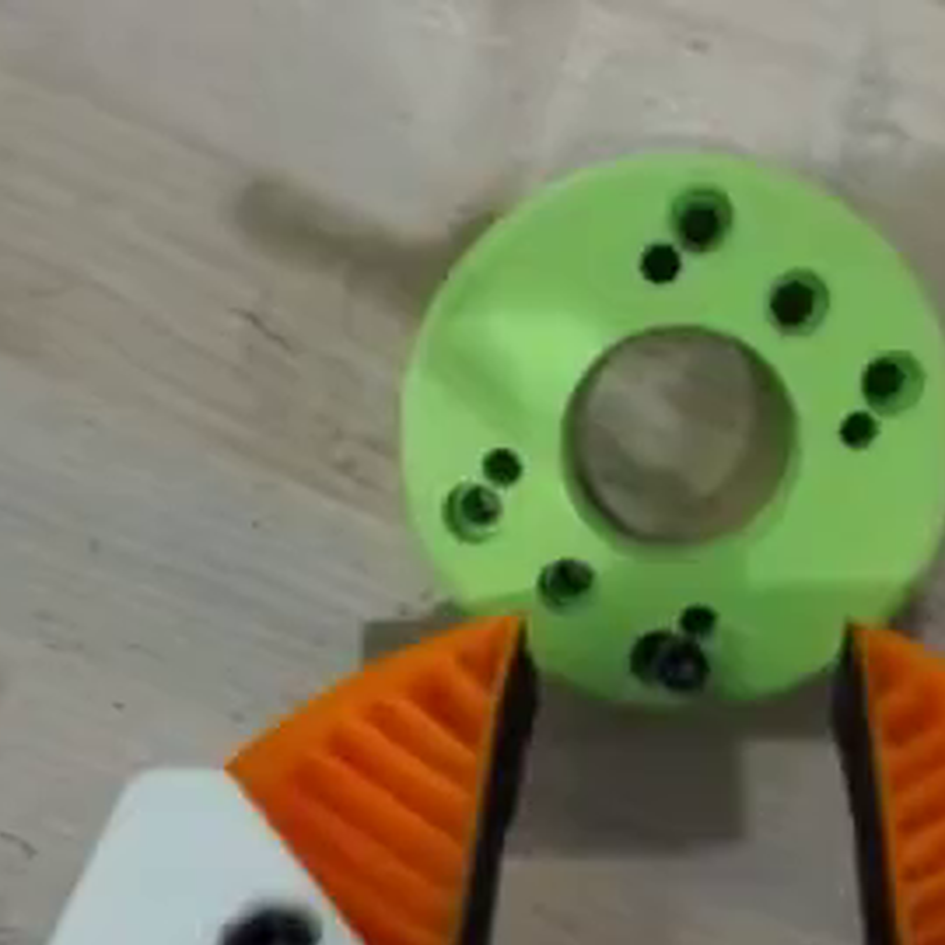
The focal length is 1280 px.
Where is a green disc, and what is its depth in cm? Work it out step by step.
Location: (670, 243)
Endpoints: (680, 155), (680, 701)
Size in pixels = 701 - 155 = 546 px
True size ≈ 8.5 cm
Distance from the camera = focal length * true size / size in pixels = 1280 * 8.5 / 546 = 19.9 cm
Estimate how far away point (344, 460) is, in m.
0.22
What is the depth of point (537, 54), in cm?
20.7
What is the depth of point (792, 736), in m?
0.23
